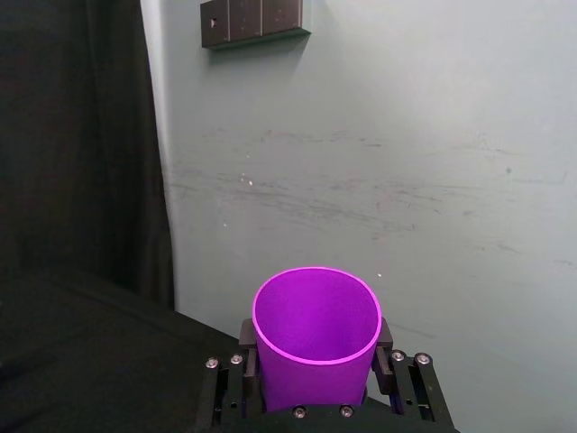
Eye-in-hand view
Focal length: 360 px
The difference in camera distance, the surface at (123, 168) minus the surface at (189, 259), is -13.5 centimetres.
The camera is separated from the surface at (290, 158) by 74.5 centimetres.
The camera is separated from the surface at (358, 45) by 62.0 centimetres.
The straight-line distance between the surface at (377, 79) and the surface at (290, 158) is 23.0 centimetres.
